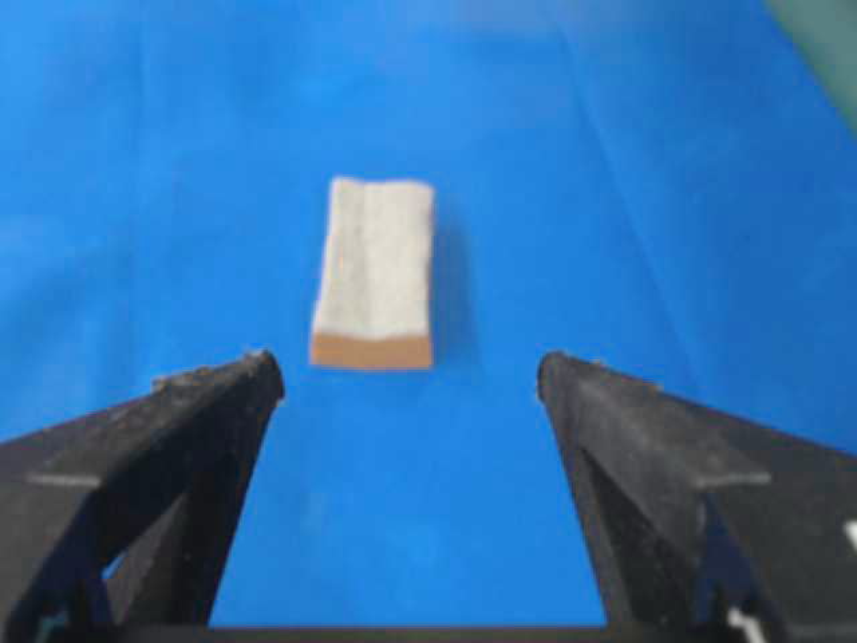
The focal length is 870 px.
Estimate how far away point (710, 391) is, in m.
0.422
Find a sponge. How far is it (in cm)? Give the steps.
Position in the image: (378, 272)
Opposite edges: (322, 272), (431, 276)
Size in pixels = sqrt((431 - 322)^2 + (276 - 272)^2) = 109 px
Real size ≈ 5.4 cm
Depth = focal length * real size / size in pixels = 870 * 5.4 / 109 = 43.1 cm
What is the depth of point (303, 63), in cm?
58.4
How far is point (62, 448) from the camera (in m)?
0.096
